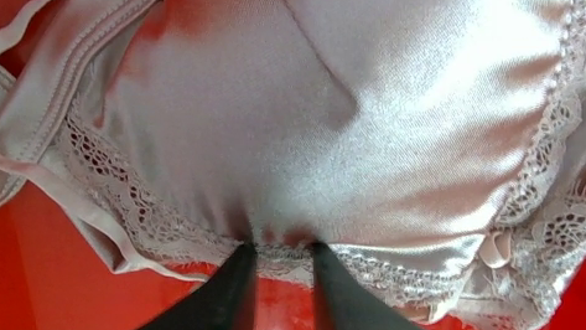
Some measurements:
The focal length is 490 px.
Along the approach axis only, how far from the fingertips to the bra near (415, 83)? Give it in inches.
about 0.4in
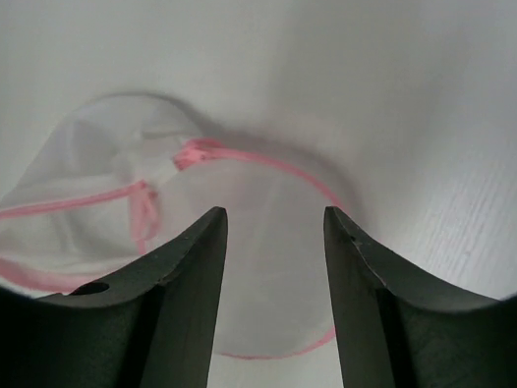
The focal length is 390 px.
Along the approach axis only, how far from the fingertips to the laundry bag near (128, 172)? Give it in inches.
about 4.3in
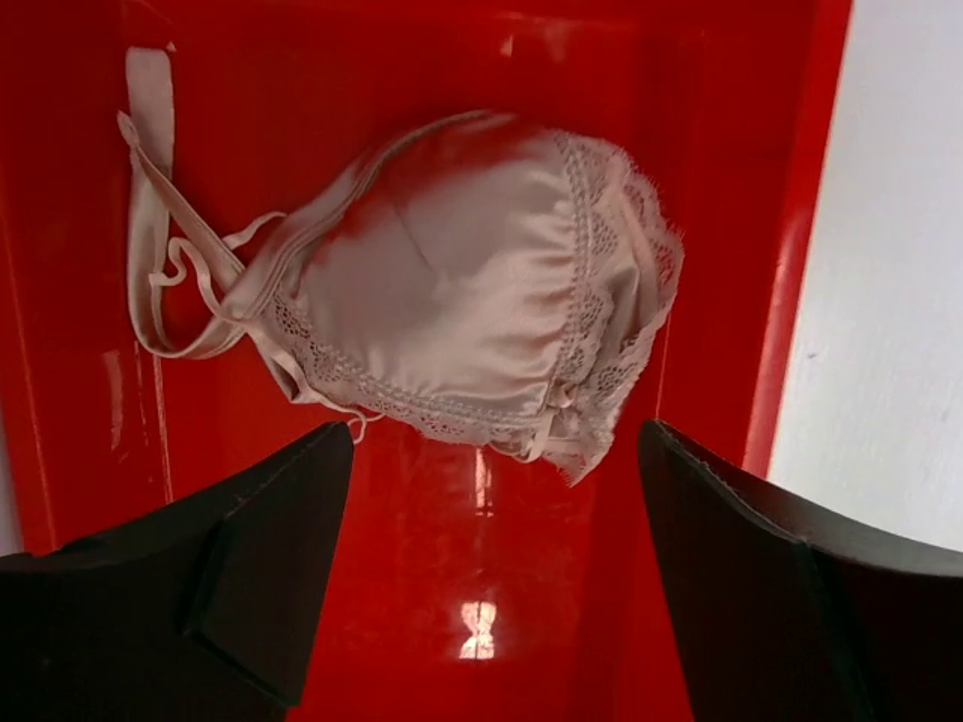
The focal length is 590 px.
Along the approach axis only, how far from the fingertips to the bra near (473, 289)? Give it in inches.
about 3.5in
